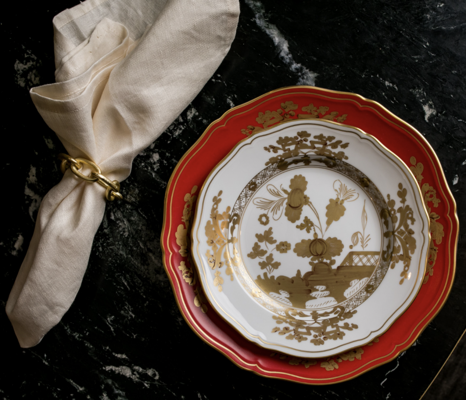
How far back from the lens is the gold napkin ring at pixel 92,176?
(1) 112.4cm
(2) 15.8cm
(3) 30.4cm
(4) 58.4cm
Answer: (3)
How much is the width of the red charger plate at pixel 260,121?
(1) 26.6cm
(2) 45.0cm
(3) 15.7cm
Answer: (1)
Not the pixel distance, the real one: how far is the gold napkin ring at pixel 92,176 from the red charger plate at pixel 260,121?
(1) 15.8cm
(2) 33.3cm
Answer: (1)
